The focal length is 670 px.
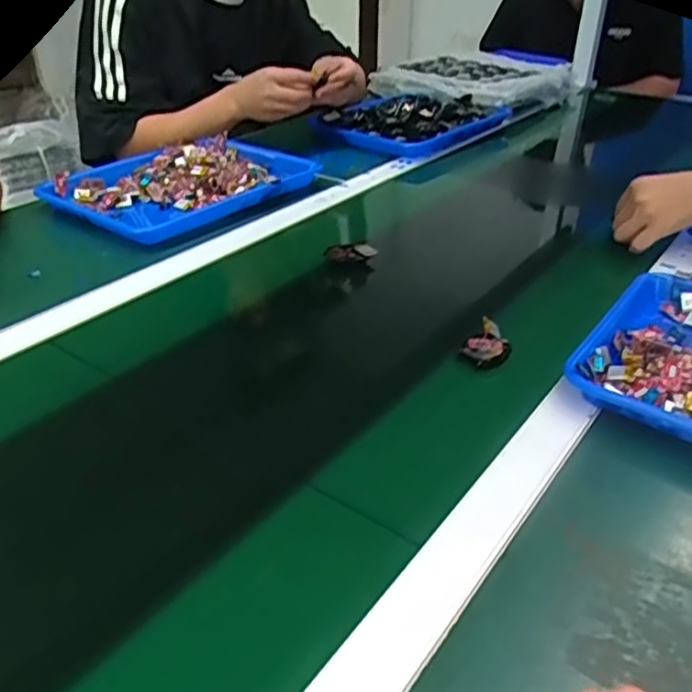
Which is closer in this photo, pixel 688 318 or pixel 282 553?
pixel 282 553

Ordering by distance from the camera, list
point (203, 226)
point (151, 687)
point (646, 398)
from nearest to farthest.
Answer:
1. point (151, 687)
2. point (646, 398)
3. point (203, 226)

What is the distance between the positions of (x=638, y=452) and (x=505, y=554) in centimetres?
15.8

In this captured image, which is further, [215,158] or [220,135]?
[220,135]

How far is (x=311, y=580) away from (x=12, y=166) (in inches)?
79.36

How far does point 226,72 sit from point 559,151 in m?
0.84

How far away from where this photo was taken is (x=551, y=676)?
1.165 feet

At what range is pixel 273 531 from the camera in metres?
0.46

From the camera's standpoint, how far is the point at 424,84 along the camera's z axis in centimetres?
130.3

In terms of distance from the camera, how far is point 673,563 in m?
0.41

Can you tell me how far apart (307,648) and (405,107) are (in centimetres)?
96.6

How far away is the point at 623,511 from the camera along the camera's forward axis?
454mm

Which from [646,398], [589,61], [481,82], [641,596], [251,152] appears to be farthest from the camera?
[589,61]

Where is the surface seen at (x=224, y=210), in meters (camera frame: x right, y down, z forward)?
(-0.156, -0.174, 0.866)

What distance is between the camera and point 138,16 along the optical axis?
104.6cm

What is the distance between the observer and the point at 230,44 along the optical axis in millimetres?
1190

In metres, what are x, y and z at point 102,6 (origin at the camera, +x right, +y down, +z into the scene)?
(-0.375, -0.521, 1.037)

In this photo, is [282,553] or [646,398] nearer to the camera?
[282,553]

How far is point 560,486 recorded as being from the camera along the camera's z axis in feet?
1.52

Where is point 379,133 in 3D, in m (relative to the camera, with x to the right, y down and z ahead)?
(0.056, -0.356, 1.129)

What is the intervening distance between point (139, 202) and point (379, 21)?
1.63 m

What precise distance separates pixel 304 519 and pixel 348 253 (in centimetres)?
36.8

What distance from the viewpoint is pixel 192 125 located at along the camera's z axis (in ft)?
3.56
